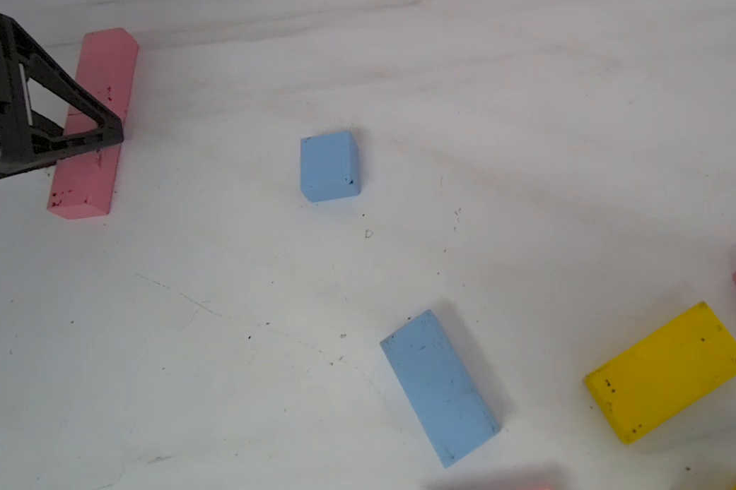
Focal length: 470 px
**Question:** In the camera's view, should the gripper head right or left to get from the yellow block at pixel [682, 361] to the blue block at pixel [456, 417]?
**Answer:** left

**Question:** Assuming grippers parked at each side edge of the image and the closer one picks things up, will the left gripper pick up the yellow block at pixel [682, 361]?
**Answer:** no

